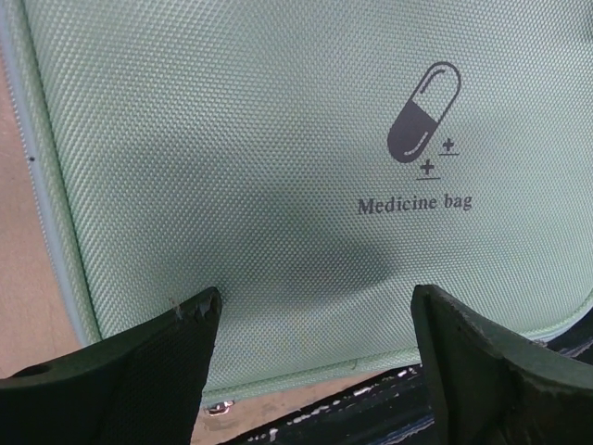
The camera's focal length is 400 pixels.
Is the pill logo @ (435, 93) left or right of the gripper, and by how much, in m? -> right 0.042 m
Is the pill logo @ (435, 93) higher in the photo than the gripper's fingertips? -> yes
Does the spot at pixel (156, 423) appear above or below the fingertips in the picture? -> below
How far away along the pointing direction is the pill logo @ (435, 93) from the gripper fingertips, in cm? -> 5.5 cm
